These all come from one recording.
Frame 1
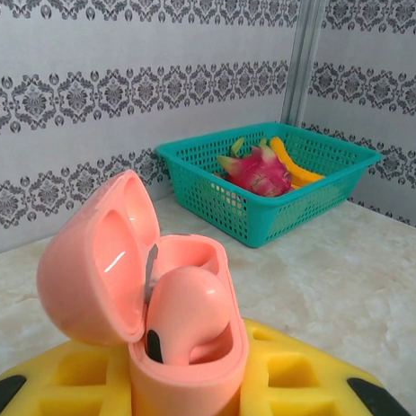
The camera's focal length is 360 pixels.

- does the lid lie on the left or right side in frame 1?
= left
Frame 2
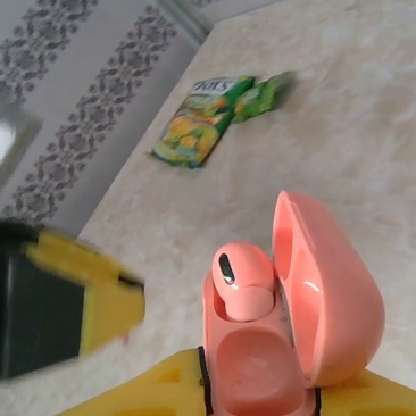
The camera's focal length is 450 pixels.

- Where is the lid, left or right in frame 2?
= right
